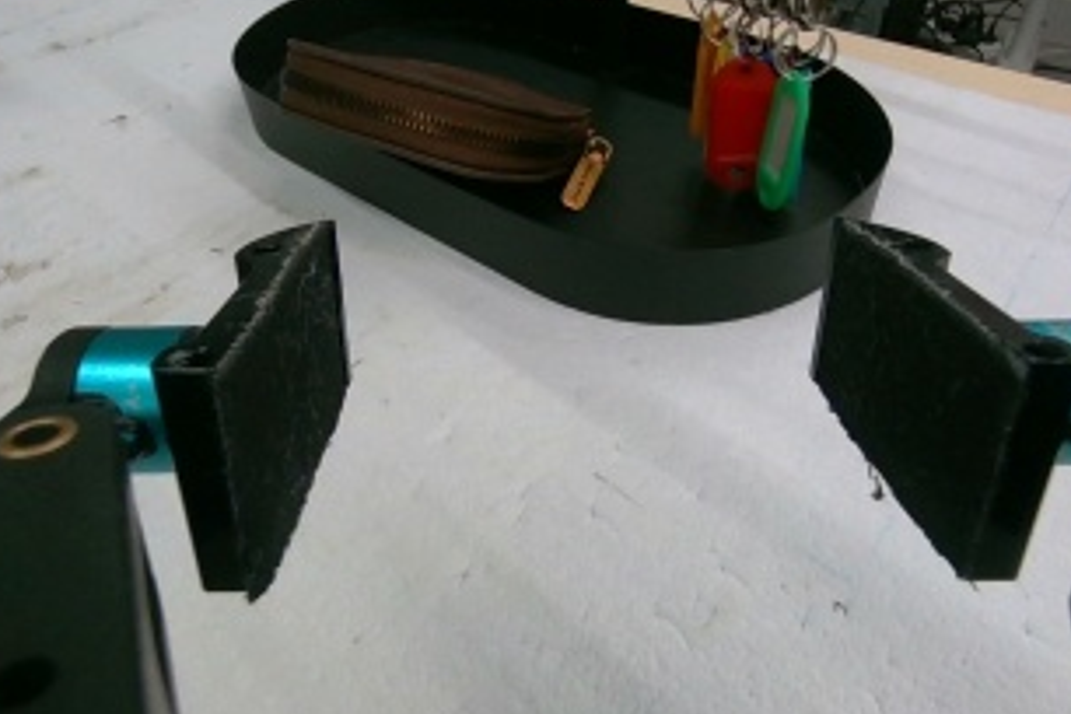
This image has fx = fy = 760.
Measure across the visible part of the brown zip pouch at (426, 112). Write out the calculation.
Real size ≈ 12.4 cm
Edges: (283, 77), (603, 157)
Apparent size = √((603 - 283)² + (157 - 77)²) = 330 px
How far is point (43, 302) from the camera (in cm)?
26.7
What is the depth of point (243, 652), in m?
0.17
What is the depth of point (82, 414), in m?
0.07
